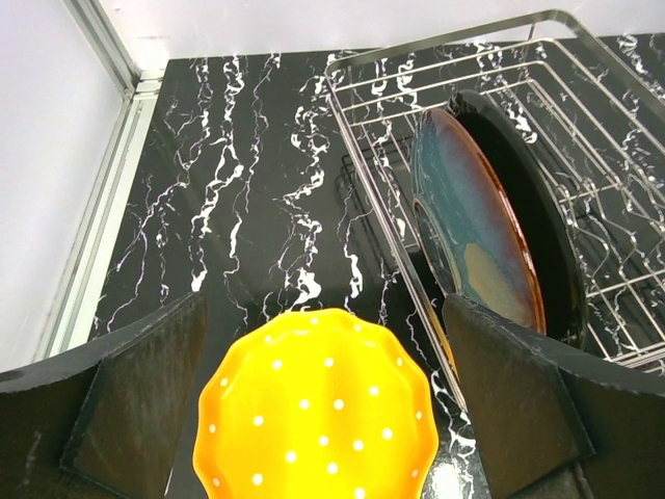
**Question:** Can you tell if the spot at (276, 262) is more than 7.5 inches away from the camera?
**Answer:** yes

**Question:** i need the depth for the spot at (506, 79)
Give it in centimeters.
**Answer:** I'd say 59.2 centimeters.

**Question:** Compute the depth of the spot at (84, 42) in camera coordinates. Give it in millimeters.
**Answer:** I'd say 576 millimeters.

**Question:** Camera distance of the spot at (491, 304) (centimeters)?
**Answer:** Its depth is about 26.6 centimeters.

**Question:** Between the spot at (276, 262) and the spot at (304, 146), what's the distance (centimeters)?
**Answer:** ~17.9 centimeters

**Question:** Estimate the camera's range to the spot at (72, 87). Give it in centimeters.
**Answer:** 55.0 centimeters, roughly.

